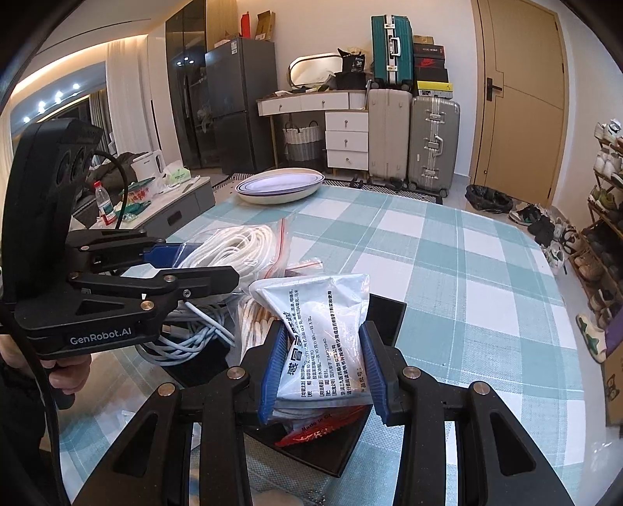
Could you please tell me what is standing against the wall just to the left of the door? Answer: There are two upright grey suitcases with more luggage and boxes stacked on top.
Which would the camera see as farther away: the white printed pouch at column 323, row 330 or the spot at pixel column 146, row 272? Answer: the spot at pixel column 146, row 272
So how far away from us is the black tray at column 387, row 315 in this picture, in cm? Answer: 15.9 centimeters
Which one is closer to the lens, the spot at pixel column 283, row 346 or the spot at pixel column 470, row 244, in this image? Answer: the spot at pixel column 283, row 346
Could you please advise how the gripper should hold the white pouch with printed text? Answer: Gently, so it doesn't tear.
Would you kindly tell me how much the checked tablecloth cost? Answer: Sorry, the photo can't tell me that.
